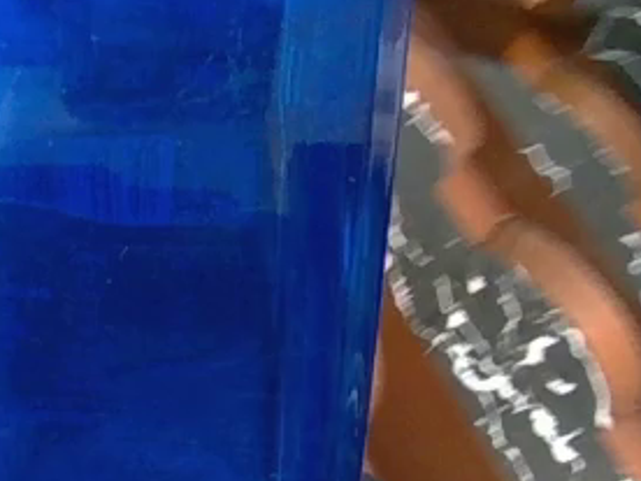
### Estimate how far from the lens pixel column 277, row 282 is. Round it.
4 inches

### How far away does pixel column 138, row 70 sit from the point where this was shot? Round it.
4 inches

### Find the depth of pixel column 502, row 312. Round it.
20 inches

